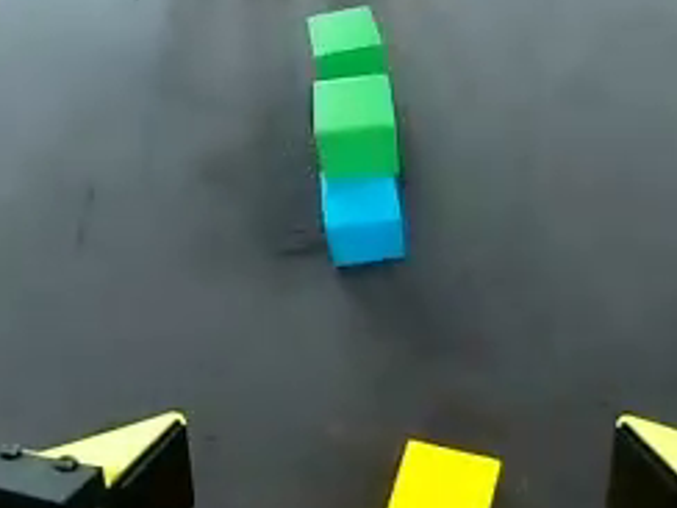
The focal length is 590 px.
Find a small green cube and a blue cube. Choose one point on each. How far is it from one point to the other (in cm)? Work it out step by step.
Small green cube: pixel (345, 34), depth ≈ 25.0 cm
Blue cube: pixel (362, 206), depth ≈ 23.1 cm
Offset across the image ≈ 7.7 cm
Depth offset = 25.0 − 23.1 = 1.9 cm
Straight-line distance = √(offset across the image² + depth offset²) = √(7.7² + 1.9²) = 7.9 cm
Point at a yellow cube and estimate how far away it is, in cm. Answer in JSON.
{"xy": [442, 492], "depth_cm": 16.6}
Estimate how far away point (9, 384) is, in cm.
22.0
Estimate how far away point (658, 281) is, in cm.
23.7
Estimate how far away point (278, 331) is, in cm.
23.4
